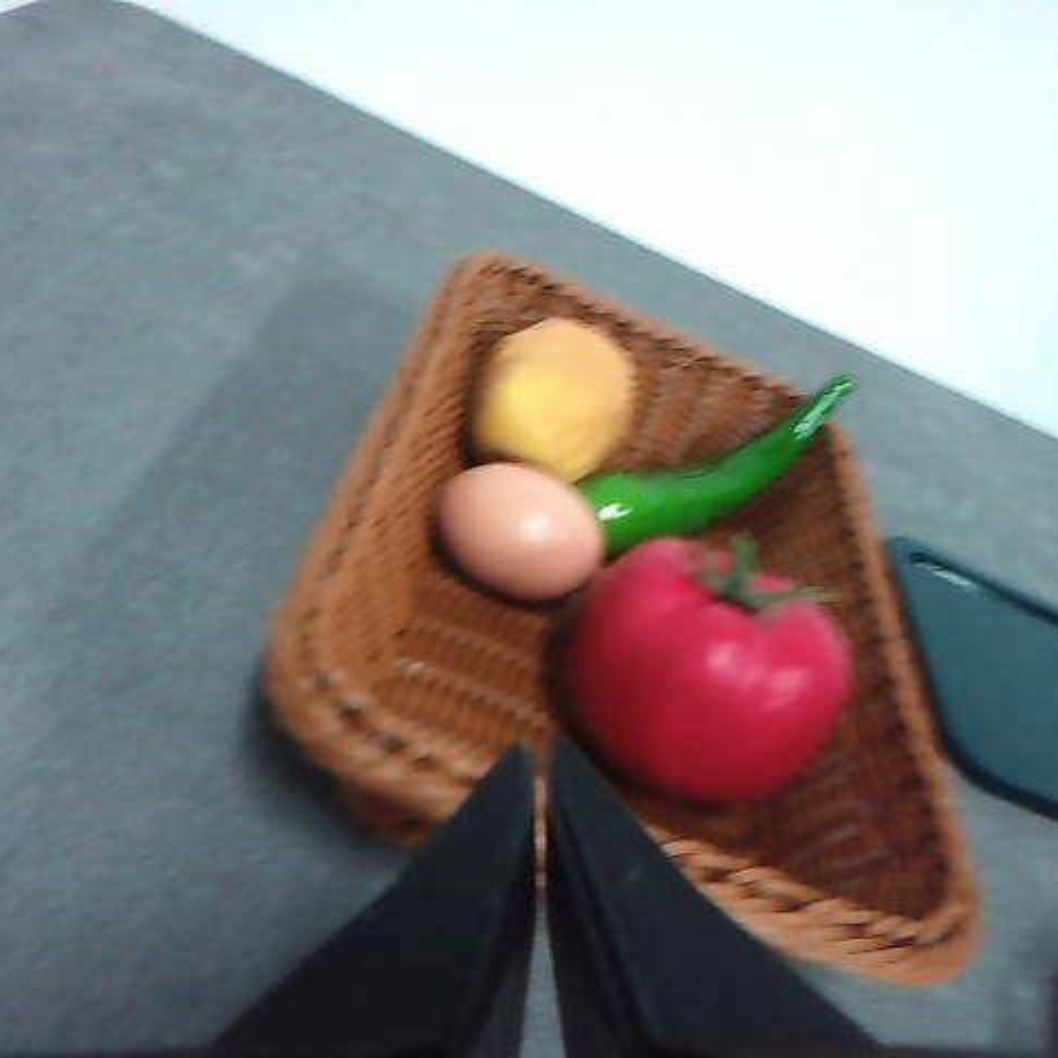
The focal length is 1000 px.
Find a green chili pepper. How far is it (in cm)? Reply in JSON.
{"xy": [713, 483], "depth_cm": 41.6}
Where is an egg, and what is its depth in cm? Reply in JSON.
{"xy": [519, 532], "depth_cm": 33.0}
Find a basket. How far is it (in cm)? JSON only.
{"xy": [373, 664], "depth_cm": 30.2}
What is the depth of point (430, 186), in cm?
64.1
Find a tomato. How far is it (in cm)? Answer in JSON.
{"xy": [706, 673], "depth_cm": 27.1}
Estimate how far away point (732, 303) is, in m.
0.724
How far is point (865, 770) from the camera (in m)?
0.308
